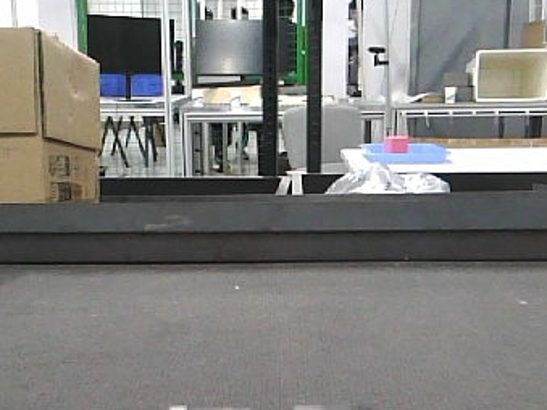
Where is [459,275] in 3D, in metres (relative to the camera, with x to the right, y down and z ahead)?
(0.211, 0.080, 0.907)

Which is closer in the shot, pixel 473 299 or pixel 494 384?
pixel 494 384

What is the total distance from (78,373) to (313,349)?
0.194 m

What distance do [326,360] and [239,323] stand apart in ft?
0.415

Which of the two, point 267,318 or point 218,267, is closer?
point 267,318

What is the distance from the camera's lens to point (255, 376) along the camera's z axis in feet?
2.008

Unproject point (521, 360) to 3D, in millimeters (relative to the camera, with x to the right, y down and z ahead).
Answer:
(199, 125, 637)

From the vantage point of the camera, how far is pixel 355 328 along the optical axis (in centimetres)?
72.8

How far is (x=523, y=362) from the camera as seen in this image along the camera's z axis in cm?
63.7

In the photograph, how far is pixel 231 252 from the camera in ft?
3.299

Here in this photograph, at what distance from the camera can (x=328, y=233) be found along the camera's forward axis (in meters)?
0.997

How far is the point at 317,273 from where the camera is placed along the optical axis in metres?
0.929

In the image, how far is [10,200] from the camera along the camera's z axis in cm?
103.3

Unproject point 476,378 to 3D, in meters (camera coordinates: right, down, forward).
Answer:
(0.155, 0.133, 0.604)

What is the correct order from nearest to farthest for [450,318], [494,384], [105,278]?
[494,384] < [450,318] < [105,278]

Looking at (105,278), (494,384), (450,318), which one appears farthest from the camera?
(105,278)

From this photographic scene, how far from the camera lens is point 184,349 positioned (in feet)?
2.221

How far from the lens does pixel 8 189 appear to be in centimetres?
103.2

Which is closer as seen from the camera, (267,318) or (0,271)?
(267,318)

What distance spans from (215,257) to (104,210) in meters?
0.152

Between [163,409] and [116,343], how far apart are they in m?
0.156

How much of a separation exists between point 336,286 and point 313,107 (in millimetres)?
1125

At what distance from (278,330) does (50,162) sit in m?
0.452
